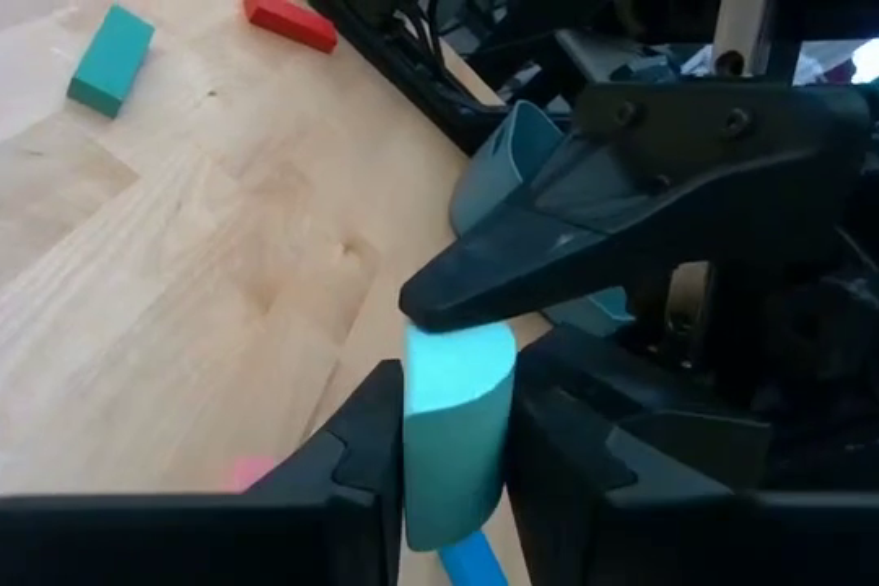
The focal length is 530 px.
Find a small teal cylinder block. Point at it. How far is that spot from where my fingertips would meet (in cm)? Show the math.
Where the fingertips would meet: pixel (443, 390), depth: about 11.0 cm
Small teal cylinder block: pixel (453, 428), depth: about 7.7 cm
Ahead = object depth - fingertip depth = 7.7 - 11.0 = -3.3 cm
Right of the fingertips: about -0.2 cm
Down from the fingertips: about 0.0 cm
Straight-line distance = sqrt(ahead^2 + right^2 + down^2) = sqrt((-3.3)^2 + (-0.2)^2 + 0.0^2) = 3.3 cm
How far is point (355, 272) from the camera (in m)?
0.341
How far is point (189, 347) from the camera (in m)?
0.244
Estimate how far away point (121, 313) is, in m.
0.232
